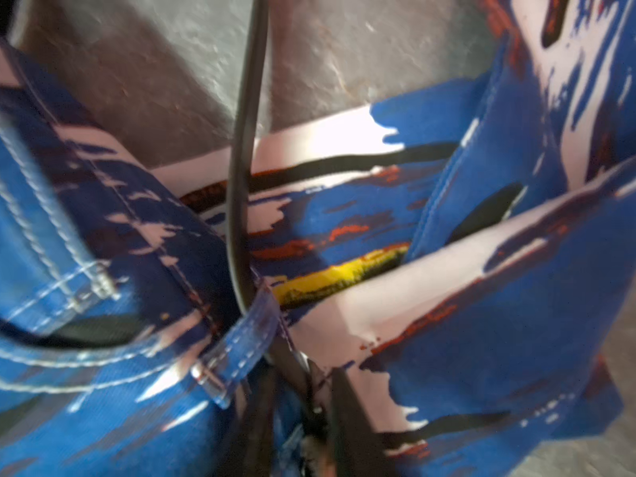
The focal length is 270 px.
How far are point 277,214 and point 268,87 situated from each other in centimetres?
6.3

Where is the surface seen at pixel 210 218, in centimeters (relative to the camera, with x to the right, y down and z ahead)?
(-5.8, -1.0, 14.0)

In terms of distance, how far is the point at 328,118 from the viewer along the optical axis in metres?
0.141

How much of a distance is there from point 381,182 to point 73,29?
0.177 meters

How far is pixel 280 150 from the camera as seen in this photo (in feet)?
0.460

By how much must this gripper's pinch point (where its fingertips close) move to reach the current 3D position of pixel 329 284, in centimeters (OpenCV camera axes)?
(1.1, -2.8, 4.2)

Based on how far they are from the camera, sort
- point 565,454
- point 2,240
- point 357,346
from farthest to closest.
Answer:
1. point 565,454
2. point 357,346
3. point 2,240

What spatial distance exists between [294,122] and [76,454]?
0.146 m

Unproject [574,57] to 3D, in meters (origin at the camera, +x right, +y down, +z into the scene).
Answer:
(0.132, -0.087, 0.145)

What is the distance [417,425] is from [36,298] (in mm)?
150

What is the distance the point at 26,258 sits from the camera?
0.065 m

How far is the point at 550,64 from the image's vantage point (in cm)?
14.6

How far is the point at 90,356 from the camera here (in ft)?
0.229

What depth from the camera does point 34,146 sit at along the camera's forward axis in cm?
7.0

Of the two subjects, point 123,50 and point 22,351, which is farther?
point 123,50

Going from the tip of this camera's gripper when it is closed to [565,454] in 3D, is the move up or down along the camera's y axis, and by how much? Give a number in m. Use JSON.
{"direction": "down", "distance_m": 0.066}

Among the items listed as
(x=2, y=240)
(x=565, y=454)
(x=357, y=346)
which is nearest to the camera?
(x=2, y=240)

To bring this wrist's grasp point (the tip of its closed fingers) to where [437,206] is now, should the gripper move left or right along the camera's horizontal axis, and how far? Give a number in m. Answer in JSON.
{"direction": "right", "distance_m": 0.062}

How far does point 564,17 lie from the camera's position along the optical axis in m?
0.143

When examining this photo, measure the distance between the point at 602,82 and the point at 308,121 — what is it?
15.2 centimetres

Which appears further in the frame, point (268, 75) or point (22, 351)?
point (268, 75)

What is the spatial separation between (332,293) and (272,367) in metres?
0.052

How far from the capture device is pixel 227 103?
0.139 metres

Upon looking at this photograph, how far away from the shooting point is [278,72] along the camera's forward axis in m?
0.141

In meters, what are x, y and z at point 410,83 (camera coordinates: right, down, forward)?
(0.049, -0.078, 0.147)

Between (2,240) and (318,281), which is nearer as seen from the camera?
(2,240)

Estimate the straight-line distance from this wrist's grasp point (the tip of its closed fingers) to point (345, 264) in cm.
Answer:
6.0
